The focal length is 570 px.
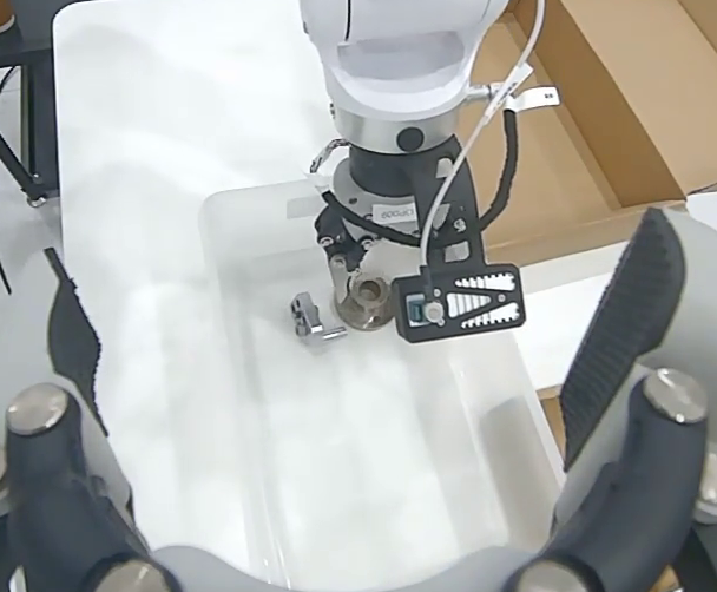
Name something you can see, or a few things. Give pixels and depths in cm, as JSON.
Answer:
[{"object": "flange", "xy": [367, 300], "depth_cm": 44.0}]

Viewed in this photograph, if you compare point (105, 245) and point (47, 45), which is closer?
point (105, 245)

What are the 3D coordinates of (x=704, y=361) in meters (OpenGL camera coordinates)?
(0.048, -0.010, -0.081)

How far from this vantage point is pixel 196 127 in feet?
1.671

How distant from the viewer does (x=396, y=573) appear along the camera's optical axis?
0.427 m

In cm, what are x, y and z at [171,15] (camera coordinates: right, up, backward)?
(-19.7, 28.1, -54.4)

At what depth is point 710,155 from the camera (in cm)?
52.0

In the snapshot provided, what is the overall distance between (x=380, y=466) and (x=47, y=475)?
38.5cm

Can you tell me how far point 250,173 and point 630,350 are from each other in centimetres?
45.4

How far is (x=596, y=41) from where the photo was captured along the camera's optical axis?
0.535 m

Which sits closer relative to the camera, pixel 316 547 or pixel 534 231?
pixel 316 547

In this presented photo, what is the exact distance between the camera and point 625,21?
1.863ft

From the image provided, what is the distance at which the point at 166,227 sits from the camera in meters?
0.477

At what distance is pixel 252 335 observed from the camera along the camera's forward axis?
1.517 feet

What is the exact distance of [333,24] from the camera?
24.0cm

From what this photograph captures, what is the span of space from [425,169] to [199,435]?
257 millimetres

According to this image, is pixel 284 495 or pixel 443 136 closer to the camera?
pixel 443 136

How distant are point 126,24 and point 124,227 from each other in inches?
8.87
